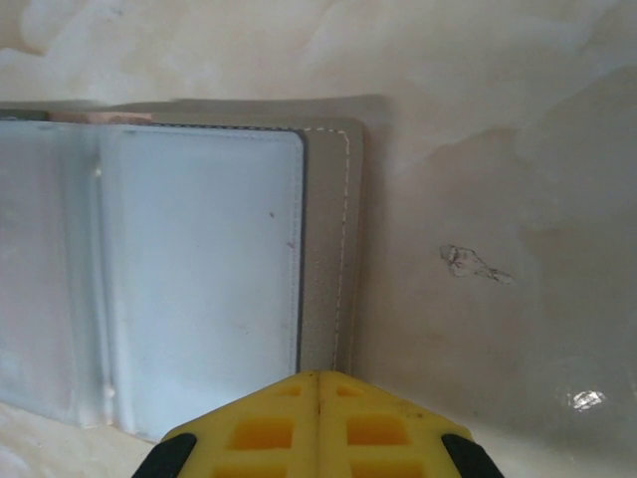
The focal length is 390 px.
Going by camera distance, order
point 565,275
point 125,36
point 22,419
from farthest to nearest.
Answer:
1. point 22,419
2. point 125,36
3. point 565,275

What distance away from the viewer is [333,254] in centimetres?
9.3

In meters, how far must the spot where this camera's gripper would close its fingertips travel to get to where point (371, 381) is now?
0.017

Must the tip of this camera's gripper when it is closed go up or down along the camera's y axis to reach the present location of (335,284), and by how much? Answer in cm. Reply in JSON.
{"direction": "up", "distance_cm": 2.5}

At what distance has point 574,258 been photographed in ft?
0.272

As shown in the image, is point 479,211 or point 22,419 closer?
point 479,211

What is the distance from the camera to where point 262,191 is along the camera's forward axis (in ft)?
0.307

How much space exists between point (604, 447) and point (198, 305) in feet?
0.338

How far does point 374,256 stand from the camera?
0.097 m

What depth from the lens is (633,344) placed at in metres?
0.082

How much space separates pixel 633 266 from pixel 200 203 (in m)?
0.098

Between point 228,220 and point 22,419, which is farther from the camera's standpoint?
point 22,419

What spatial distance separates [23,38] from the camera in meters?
0.119

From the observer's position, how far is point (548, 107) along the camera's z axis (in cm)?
7.9

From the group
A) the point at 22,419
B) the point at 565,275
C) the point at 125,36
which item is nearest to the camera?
the point at 565,275

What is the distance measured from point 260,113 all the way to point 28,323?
103mm

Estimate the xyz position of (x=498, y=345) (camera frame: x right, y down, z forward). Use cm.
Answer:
(4.2, 2.4, 9.1)

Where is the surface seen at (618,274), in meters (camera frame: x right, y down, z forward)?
(0.063, 0.006, 0.081)

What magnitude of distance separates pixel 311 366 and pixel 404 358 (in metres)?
0.024

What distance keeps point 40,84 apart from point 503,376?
0.156 meters

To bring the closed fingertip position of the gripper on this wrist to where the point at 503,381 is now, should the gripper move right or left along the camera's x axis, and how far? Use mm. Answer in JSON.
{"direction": "right", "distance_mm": 43}

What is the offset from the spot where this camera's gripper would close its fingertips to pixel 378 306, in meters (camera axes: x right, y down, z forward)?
(0.014, -0.019, 0.005)

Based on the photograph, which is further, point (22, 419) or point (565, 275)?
point (22, 419)

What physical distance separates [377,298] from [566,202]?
0.047 m

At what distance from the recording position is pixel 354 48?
0.293 feet

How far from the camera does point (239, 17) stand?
0.097 metres

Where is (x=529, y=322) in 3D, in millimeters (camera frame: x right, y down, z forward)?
(48, 18, 88)
